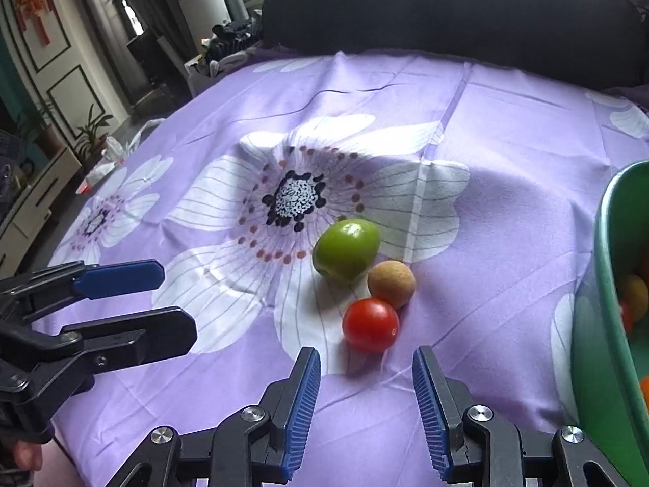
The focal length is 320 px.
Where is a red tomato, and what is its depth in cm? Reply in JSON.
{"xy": [371, 321], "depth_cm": 14.8}
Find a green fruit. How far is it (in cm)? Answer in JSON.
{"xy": [346, 249], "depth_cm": 16.9}
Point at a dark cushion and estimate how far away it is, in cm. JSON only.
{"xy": [488, 17], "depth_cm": 33.5}
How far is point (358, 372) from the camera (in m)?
0.15
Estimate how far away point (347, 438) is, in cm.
13.0
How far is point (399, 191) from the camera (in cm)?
19.4
